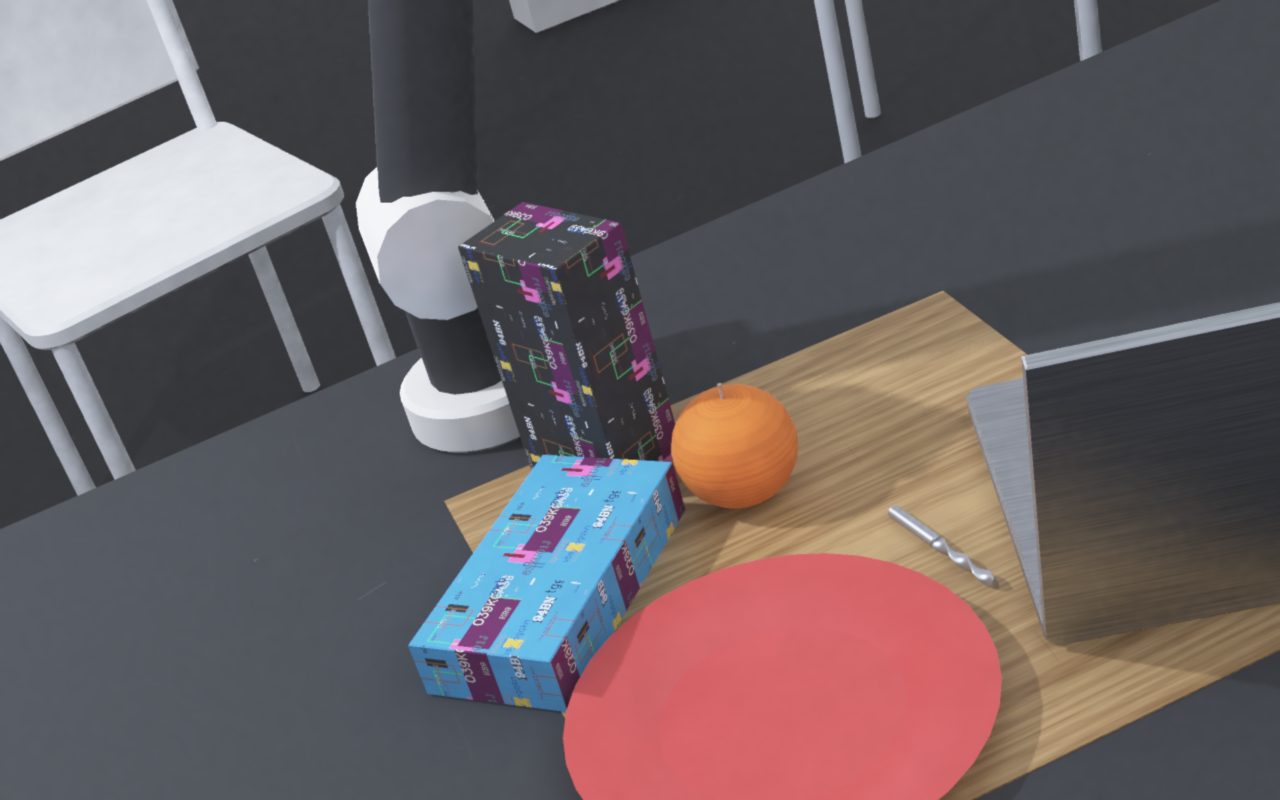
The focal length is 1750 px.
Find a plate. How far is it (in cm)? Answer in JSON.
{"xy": [787, 688], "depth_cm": 91.2}
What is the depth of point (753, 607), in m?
0.963
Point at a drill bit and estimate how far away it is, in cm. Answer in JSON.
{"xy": [941, 545], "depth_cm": 97.6}
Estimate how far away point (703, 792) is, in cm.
86.4
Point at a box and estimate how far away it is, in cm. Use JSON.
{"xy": [549, 581], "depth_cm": 97.8}
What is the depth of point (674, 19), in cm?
376.2
